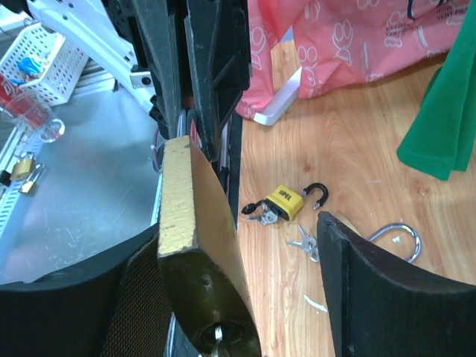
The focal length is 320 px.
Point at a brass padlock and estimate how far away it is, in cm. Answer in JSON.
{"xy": [24, 166], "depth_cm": 68.8}
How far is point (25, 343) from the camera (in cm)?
5.2
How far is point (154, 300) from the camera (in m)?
0.102
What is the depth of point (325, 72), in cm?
52.6
